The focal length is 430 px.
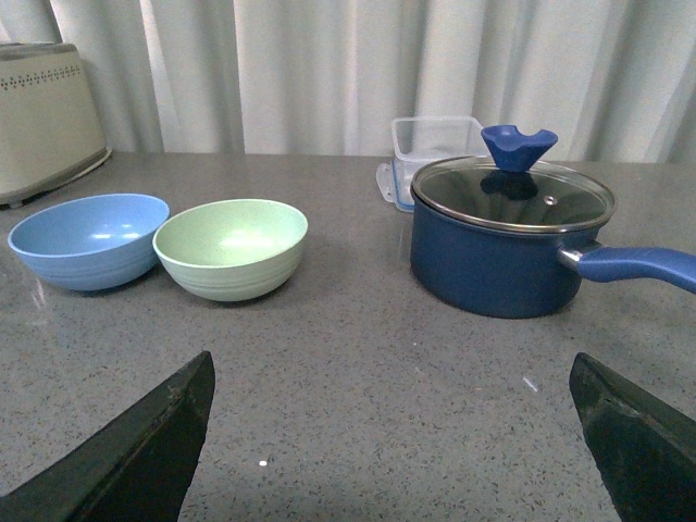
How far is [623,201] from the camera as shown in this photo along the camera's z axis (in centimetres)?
59.6

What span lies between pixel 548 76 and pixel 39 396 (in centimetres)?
76.5

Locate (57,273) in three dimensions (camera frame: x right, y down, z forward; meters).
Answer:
(-0.244, 0.006, 0.359)

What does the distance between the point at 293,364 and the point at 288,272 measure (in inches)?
3.48

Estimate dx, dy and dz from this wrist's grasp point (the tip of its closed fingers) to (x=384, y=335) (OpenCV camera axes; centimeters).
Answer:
(2.1, 3.4, 25.1)

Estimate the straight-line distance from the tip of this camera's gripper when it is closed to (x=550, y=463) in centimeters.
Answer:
20.9

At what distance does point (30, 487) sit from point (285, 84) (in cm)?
73.5

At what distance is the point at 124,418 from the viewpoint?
0.247 feet

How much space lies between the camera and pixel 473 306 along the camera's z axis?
1.214 feet

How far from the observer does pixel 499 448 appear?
0.261m

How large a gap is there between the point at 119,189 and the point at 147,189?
42mm

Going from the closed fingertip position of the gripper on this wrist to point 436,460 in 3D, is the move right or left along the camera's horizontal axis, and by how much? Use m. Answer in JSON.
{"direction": "right", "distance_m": 0.044}

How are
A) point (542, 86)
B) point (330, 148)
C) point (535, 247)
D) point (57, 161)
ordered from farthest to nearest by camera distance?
point (330, 148) → point (542, 86) → point (57, 161) → point (535, 247)

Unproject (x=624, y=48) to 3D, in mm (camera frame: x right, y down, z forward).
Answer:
(447, -353, 694)

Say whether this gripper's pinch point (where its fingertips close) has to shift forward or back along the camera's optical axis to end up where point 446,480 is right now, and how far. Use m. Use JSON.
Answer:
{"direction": "forward", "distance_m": 0.143}

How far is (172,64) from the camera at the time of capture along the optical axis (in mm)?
694

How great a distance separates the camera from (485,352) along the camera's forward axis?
334mm

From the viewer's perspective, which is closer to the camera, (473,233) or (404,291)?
(473,233)

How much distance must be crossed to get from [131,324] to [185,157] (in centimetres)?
47.9

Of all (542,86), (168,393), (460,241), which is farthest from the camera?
(542,86)

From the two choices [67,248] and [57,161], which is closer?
[67,248]

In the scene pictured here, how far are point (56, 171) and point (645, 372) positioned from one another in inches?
29.37

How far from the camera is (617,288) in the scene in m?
0.408

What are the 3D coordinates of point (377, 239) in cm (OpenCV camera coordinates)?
(3.3, -3.0, 49.3)

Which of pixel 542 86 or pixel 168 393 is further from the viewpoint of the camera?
pixel 542 86

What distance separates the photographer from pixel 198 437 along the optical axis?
91mm

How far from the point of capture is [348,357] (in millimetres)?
330
